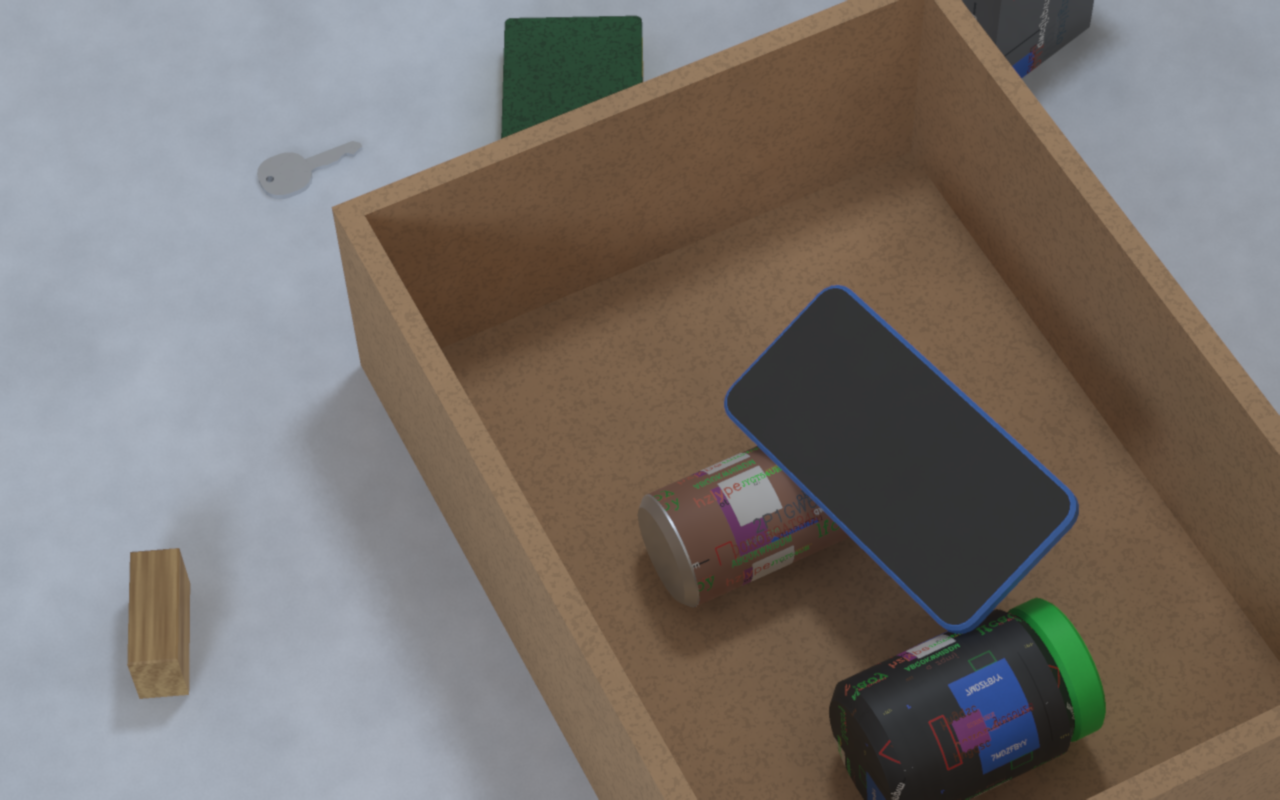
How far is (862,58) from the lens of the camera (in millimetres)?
1288

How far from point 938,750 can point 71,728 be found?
1.226 feet

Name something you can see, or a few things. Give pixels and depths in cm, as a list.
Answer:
- jar [968,707]: 112.4 cm
- key [298,169]: 136.9 cm

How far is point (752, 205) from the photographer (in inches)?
52.66

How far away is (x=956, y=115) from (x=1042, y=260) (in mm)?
82

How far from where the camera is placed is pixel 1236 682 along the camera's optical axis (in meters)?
1.200

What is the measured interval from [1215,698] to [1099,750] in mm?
57

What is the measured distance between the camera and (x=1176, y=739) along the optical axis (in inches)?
46.66

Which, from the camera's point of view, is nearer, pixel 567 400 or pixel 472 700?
pixel 472 700

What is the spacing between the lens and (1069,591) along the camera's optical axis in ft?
4.025

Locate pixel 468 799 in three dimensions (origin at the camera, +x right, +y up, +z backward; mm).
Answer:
(-72, -169, -1180)

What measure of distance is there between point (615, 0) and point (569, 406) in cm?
25.3

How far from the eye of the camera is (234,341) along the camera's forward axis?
51.80 inches

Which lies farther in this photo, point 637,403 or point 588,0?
point 588,0

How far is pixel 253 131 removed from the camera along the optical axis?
138.7 cm

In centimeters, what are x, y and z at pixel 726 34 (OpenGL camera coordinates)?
(4.4, 18.5, -141.6)

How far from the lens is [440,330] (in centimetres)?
129.6
